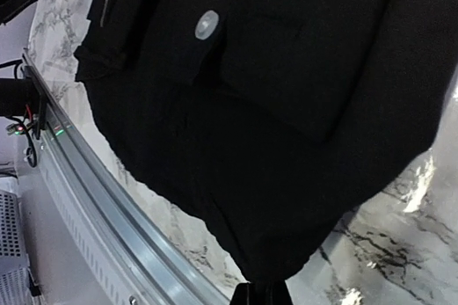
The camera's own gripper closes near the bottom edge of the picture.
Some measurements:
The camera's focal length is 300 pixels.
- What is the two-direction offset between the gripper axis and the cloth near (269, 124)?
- 0.7 cm to the right, 4.5 cm up
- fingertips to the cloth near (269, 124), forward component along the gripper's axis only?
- 4.0 cm
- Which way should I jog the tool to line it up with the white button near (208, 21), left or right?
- left
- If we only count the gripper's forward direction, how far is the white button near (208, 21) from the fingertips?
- 6.5 cm
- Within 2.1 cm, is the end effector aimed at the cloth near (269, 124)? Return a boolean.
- false
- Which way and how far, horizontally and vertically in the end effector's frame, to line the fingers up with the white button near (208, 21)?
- 1.7 cm to the left, 8.1 cm up
